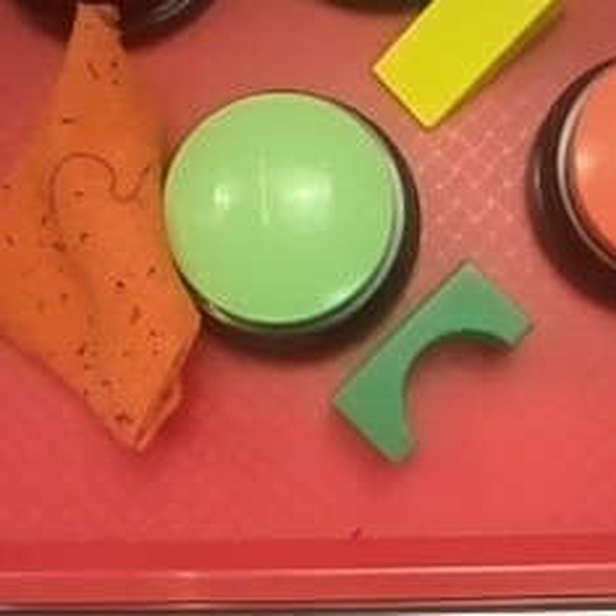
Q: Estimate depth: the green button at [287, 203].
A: ~255 millimetres
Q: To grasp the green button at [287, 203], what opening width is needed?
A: ~70 millimetres
